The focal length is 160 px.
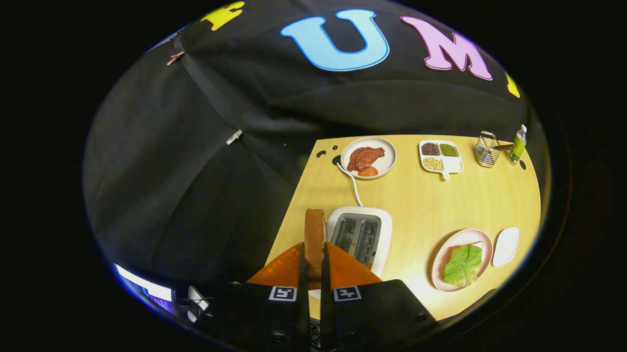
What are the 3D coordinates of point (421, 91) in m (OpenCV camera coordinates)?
(0.358, -0.364, 0.380)

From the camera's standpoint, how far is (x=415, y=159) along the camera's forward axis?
1.573ft

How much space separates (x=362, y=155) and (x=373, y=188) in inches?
6.16

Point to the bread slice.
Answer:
(314, 234)

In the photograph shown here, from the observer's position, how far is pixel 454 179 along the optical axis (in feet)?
1.22

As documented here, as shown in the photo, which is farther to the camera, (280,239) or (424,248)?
(280,239)

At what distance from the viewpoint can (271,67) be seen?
432mm

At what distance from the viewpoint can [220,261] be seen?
0.61 m

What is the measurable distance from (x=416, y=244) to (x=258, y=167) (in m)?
0.80

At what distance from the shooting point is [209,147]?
1.919ft

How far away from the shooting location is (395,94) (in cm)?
43.8

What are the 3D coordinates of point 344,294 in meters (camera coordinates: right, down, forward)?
(0.014, 0.066, 0.063)

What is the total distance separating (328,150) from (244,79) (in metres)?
0.53

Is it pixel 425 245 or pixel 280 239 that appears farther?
pixel 280 239

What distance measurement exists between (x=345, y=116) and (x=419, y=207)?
485 mm

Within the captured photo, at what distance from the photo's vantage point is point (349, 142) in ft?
2.20

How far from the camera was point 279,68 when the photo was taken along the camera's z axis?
43.2cm

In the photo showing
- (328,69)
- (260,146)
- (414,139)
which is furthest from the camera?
(260,146)
